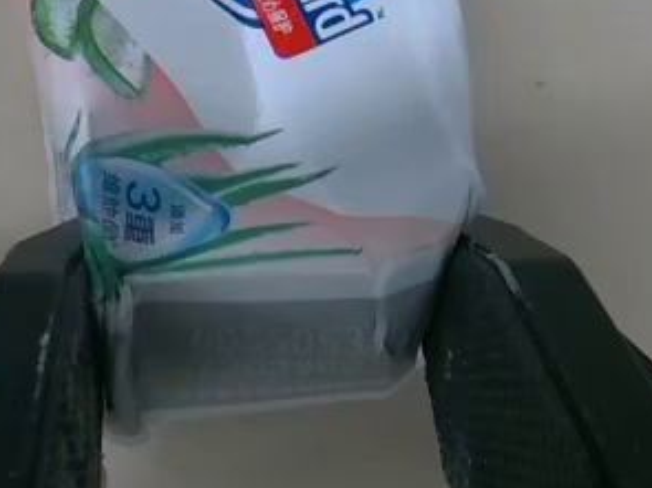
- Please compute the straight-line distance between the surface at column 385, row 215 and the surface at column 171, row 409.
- 2.9 centimetres.
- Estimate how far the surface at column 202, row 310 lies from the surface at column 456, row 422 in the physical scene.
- 2.6 centimetres.
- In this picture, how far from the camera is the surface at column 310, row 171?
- 8.6 centimetres.
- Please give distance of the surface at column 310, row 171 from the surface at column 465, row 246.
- 1.6 centimetres.
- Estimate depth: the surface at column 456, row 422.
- 8.6 centimetres.
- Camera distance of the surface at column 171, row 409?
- 8.8 centimetres.
